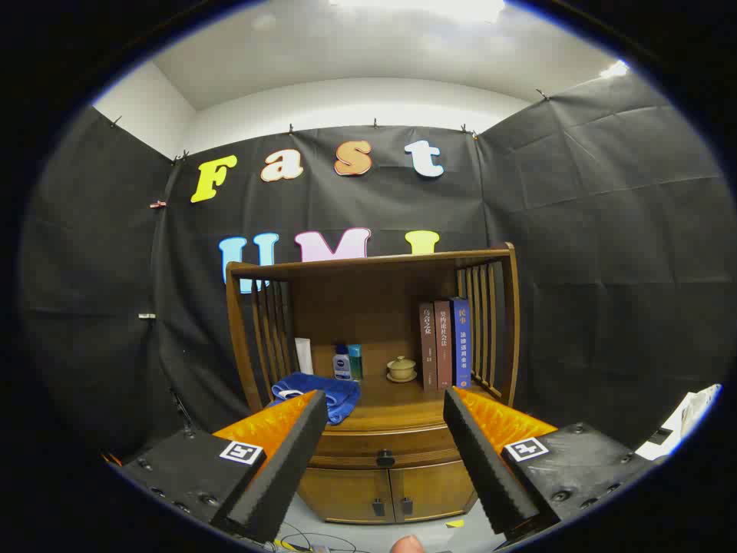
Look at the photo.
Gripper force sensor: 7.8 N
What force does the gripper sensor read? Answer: The gripper force sensor reads 7.8 N.
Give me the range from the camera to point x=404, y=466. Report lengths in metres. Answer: 0.38 m or so.
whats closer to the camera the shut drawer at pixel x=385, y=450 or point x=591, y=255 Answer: The shut drawer at pixel x=385, y=450 is nearer the lens.
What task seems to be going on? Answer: The gripper seems to be approaching the wooden cabinet, perhaps to handle something on or in it.
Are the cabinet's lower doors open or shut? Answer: The cabinet's lower doors are shut.
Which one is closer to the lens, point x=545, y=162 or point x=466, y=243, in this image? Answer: Point x=545, y=162 is closer to the camera.
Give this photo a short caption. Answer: A two-jawed gripper faces a wooden cabinet holding books, bottles, a lidded cup and a blue towel.
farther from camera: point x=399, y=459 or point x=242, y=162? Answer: Probably point x=242, y=162.
